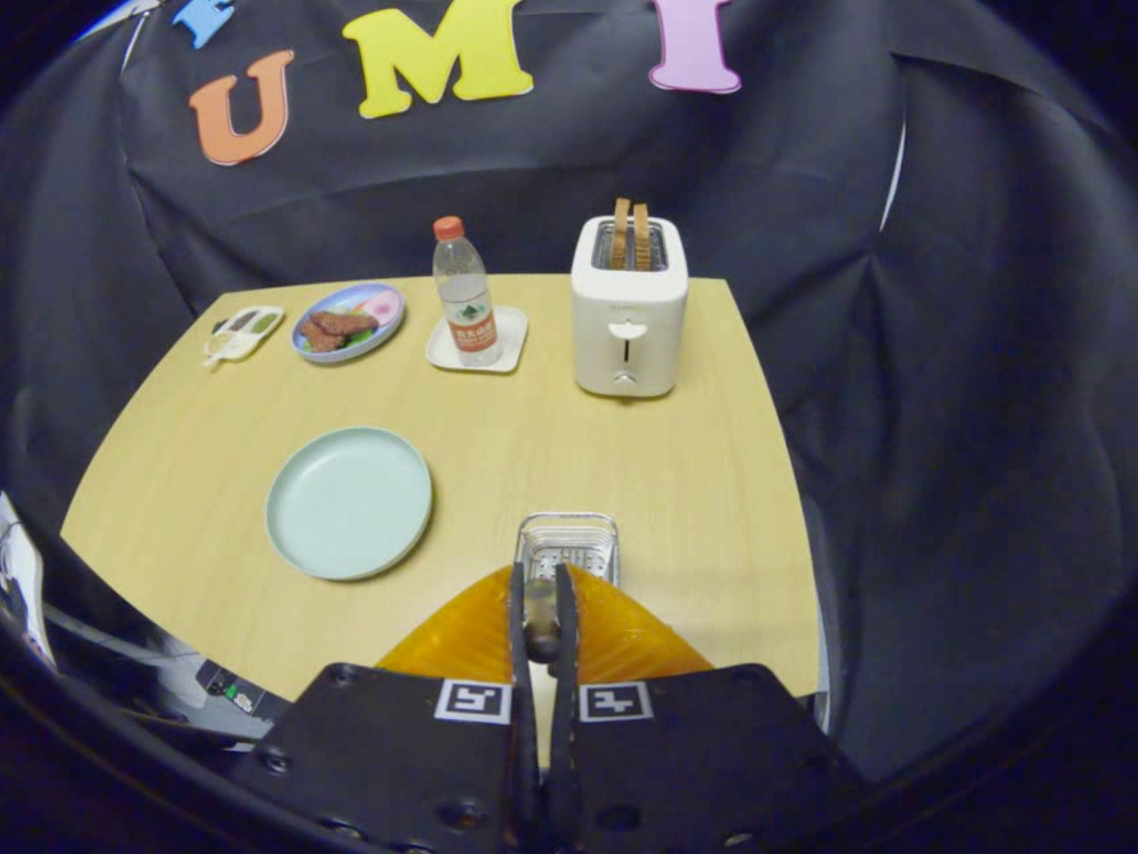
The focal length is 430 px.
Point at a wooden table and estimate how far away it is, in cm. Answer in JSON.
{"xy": [539, 441], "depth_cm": 48.6}
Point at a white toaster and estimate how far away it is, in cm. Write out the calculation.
Pixel: (629, 310)
Endpoints: (573, 298), (686, 298)
Size in pixels = 686 - 573 = 113 px
Real size ≈ 11.4 cm
Depth = focal length × real size / size in pixels = 430 × 11.4 / 113 = 43.4 cm
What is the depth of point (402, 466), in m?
0.457
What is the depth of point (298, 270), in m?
0.917
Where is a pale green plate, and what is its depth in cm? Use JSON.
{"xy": [350, 502], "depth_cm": 42.4}
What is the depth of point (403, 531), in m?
0.395
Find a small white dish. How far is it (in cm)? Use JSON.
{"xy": [244, 334], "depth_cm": 68.5}
